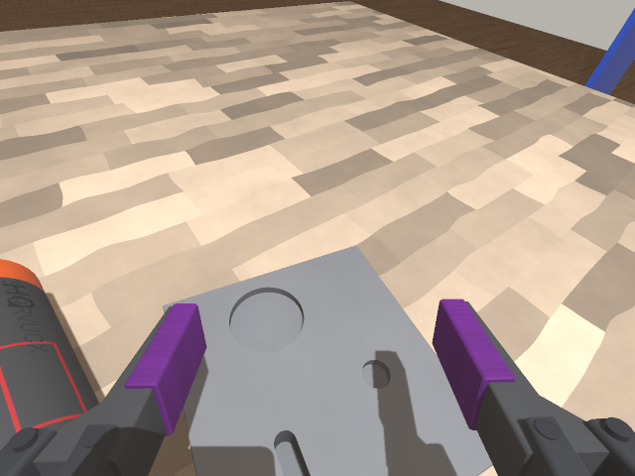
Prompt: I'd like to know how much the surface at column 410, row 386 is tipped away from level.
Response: 0 degrees.

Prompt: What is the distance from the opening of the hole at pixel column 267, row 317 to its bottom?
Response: 0.5 centimeters.

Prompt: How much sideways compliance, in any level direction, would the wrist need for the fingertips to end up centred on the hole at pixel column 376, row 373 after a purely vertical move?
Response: 3.3 centimeters.

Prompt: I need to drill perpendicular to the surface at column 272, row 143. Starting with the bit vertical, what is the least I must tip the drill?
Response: 0 degrees.

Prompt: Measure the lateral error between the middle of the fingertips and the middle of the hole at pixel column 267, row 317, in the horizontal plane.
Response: 4.1 centimeters.

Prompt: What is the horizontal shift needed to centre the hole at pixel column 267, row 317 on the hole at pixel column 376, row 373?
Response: 6.3 centimeters.

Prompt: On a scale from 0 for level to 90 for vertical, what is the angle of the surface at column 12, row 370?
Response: 32 degrees.

